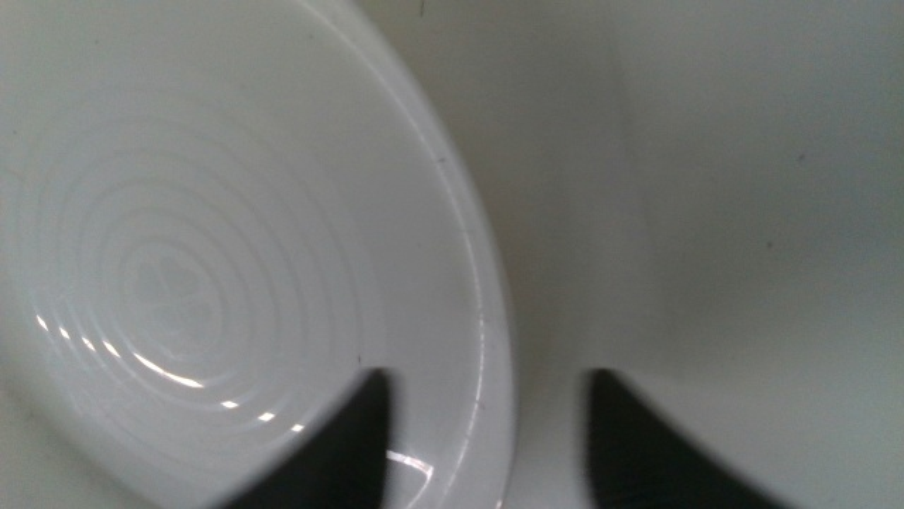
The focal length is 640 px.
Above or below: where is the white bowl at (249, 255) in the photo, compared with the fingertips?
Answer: Above
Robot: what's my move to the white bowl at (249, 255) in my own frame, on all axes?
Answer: Left 5.1 centimetres; up 2.2 centimetres; forward 3.3 centimetres
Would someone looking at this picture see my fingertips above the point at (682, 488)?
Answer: Yes
